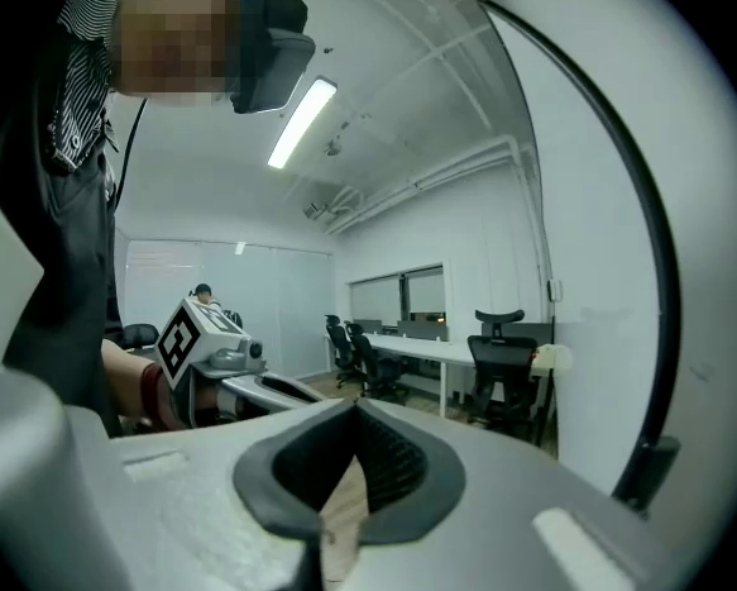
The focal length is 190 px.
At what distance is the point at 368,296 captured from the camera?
12.410ft

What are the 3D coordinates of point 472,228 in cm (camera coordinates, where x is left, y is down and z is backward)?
(-128.0, -83.3, -217.8)

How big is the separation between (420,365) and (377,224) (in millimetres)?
2608

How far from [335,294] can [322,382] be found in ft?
5.839

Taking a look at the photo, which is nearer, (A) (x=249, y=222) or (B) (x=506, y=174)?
(B) (x=506, y=174)

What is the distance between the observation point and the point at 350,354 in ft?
9.168

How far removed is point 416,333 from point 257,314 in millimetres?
2557

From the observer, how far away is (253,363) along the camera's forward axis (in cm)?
20.0

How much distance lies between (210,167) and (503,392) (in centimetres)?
498.3

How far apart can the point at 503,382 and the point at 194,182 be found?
4818 millimetres

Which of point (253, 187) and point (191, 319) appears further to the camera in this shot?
point (253, 187)

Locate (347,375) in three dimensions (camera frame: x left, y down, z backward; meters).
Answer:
(0.369, 1.396, -3.172)

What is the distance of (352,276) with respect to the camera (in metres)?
3.983

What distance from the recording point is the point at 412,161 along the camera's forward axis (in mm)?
2752

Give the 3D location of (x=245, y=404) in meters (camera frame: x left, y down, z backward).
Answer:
(0.113, 0.101, -0.142)

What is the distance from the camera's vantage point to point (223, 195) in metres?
2.596

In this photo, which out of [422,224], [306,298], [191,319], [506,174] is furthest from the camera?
[306,298]

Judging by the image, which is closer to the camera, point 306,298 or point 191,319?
point 191,319

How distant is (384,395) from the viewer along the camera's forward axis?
2.374 metres

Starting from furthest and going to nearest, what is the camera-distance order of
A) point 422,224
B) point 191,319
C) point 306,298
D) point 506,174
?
point 306,298, point 422,224, point 506,174, point 191,319

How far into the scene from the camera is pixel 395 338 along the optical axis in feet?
9.249

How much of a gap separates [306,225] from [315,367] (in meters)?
2.810

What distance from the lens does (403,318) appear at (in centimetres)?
315.7
